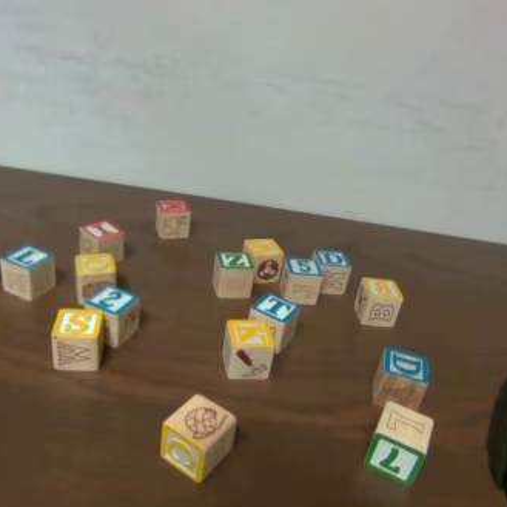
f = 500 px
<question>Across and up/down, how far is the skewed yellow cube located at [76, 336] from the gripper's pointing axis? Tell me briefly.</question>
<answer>You'd move 4.1 inches to the left and 3.9 inches down.</answer>
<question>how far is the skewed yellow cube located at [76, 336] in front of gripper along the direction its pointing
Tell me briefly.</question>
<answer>About 8.0 inches along the axis.</answer>
